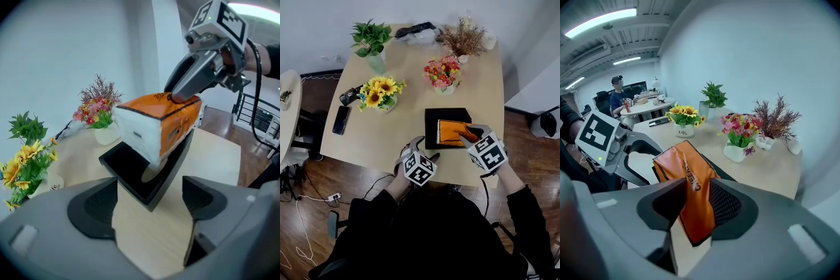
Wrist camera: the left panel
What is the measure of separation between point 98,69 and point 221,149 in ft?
3.537

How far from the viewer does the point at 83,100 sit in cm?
40.1

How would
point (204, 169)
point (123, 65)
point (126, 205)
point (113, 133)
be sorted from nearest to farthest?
point (126, 205) → point (204, 169) → point (113, 133) → point (123, 65)

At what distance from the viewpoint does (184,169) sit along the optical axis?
0.202 meters

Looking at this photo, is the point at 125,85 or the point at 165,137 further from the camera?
the point at 125,85

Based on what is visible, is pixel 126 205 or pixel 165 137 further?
pixel 126 205

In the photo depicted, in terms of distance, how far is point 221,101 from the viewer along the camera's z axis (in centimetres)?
182.1

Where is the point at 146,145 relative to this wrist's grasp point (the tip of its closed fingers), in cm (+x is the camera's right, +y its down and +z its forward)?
(-1.3, -4.4, 1.3)

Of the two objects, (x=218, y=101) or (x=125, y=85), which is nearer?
(x=125, y=85)

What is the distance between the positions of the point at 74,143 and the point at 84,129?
14.8 centimetres

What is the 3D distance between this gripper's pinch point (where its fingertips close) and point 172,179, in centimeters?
8.2

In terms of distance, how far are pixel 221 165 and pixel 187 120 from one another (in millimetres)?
206

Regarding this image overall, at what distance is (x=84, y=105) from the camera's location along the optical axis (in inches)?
10.72

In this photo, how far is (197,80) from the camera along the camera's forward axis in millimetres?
91

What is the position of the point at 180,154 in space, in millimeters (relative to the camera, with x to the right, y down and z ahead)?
(75, 27, 140)

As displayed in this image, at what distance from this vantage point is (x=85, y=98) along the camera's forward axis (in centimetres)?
40.1

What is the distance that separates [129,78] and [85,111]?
83.2 cm

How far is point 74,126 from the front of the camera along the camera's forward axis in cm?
53.4

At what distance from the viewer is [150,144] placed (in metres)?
0.116

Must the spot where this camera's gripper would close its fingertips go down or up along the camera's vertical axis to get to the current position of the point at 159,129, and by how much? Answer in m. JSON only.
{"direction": "up", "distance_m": 0.065}

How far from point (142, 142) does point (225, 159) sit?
287 mm

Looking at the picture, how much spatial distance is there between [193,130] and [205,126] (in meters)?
1.801

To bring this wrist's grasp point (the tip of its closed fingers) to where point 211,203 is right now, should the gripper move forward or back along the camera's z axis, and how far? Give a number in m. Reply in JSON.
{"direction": "back", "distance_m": 0.081}

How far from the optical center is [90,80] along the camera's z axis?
0.626 metres

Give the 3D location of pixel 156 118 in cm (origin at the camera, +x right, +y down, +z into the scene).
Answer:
(2.1, -2.7, 10.1)

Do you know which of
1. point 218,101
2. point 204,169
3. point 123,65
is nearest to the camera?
point 204,169

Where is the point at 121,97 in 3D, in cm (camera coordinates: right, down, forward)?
(-21.6, -47.9, 87.8)
